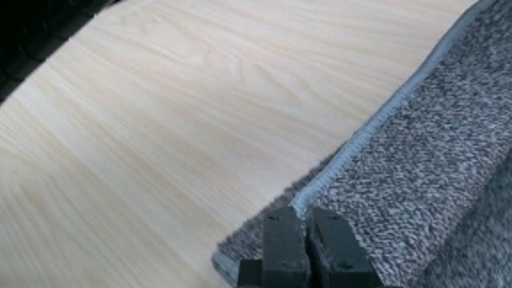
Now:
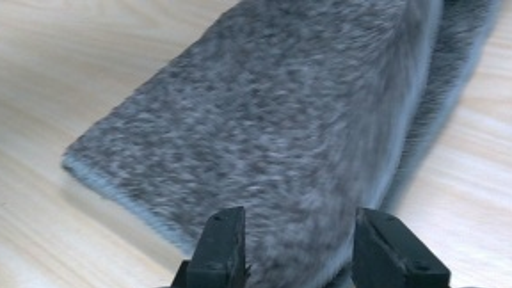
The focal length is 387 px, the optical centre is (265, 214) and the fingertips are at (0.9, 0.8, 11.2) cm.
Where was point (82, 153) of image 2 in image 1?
[228, 247]
